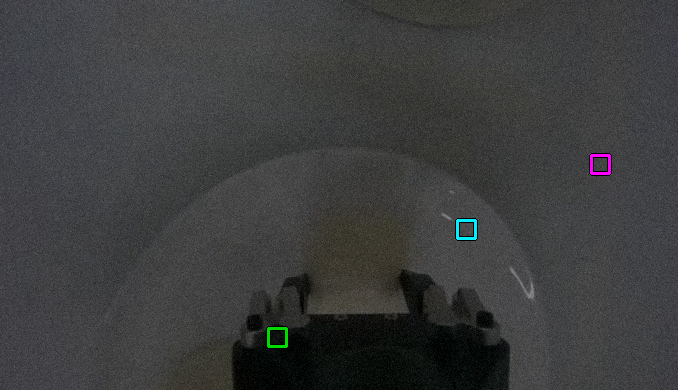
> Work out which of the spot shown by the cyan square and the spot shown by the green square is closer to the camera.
The closer one is the spot shown by the green square.
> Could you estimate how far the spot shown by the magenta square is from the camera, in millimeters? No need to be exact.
Estimated at 310 millimeters.
